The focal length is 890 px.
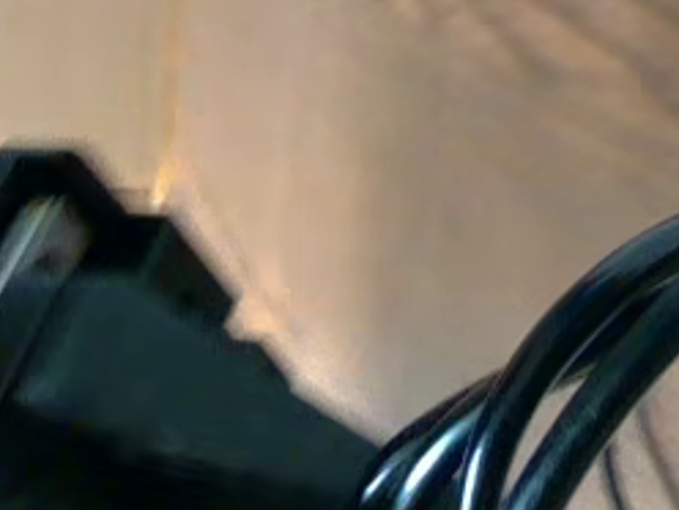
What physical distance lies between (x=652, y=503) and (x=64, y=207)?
0.514 ft

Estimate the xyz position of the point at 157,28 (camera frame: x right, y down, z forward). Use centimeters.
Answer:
(-15.5, -19.6, 82.9)

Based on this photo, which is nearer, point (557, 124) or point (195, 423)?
point (195, 423)

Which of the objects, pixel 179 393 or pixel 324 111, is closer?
pixel 179 393

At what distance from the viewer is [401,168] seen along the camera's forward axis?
0.36 m

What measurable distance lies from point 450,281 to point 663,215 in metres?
0.12

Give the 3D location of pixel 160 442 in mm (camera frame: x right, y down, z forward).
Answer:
(-21, 22, 107)

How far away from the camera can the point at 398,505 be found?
0.330 ft

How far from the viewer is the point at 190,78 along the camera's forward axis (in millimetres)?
763

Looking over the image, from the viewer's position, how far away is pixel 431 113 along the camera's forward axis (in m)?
0.34

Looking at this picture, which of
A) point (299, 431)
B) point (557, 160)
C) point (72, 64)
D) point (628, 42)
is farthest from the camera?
point (72, 64)

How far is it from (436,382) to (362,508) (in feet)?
0.77

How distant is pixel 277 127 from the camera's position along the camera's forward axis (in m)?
0.53

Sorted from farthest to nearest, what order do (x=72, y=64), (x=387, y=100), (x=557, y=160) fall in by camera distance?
1. (x=72, y=64)
2. (x=387, y=100)
3. (x=557, y=160)

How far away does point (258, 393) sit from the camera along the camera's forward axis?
0.11 m

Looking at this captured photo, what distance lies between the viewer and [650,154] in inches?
8.58

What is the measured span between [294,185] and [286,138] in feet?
0.09

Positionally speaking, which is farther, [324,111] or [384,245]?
[324,111]

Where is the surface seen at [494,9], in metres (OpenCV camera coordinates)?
(0.051, -0.079, 0.293)

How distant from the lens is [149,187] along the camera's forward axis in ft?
2.88

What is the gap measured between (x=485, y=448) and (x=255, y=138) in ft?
1.62

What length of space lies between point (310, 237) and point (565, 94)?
0.24 meters

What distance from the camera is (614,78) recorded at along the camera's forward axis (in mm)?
232
